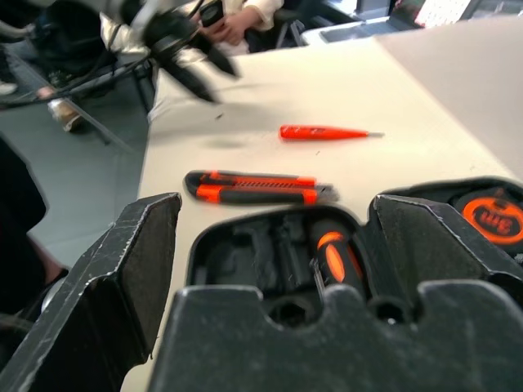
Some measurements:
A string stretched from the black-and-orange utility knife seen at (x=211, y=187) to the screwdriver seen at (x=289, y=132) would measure 121 millimetres.
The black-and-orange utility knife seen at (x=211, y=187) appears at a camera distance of 334 millimetres.
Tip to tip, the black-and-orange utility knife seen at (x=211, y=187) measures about 155 millimetres.
